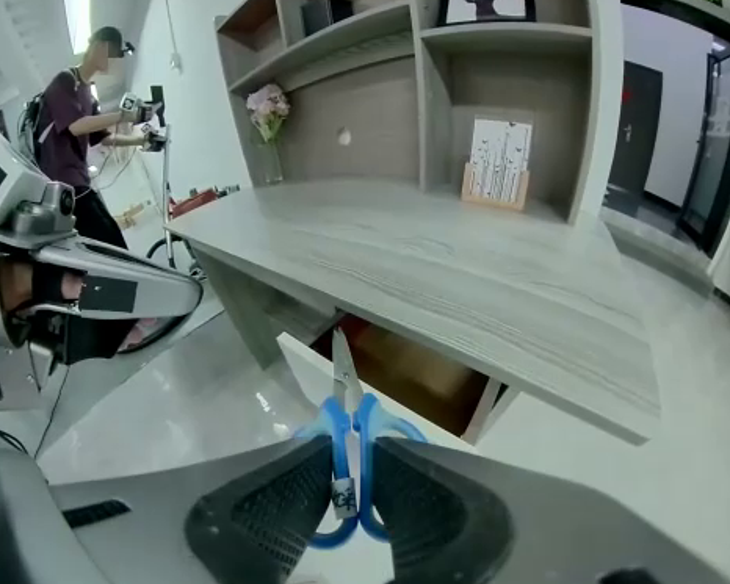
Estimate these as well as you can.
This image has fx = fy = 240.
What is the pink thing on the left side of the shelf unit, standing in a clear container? It is a bunch of pink flowers in a clear vase.
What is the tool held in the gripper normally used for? It is normally used for cutting things such as paper.
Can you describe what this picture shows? A gripper holds a pair of blue-handled scissors by an open drawer under a grey desk with shelves, while a person in a cap stands in the background on the left.
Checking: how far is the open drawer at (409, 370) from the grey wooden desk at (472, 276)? Roughly 13.9 cm.
